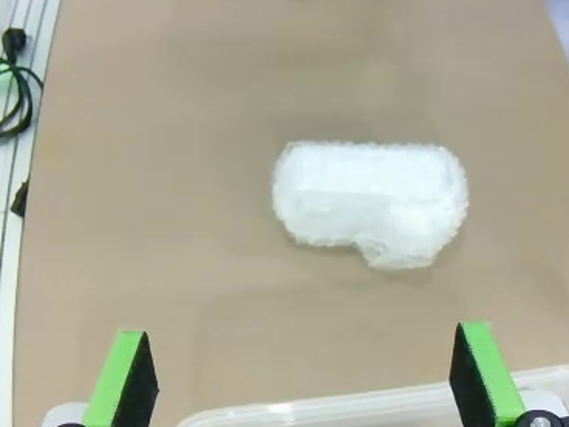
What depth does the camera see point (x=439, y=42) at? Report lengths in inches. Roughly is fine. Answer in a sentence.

The range from the camera to point (x=439, y=42) is 23 inches.

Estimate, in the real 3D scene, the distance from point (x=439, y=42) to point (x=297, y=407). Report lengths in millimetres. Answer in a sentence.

The estimated distance from point (x=297, y=407) to point (x=439, y=42) is 419 millimetres.

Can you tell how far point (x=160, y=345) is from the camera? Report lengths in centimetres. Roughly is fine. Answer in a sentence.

From the lens, point (x=160, y=345) is about 48 centimetres away.

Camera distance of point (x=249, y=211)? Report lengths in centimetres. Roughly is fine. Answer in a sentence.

Point (x=249, y=211) sits 52 centimetres from the camera.

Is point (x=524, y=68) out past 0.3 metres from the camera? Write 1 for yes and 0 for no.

1

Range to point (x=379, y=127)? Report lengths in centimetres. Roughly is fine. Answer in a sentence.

Relative to the camera, point (x=379, y=127) sits at a depth of 55 centimetres.

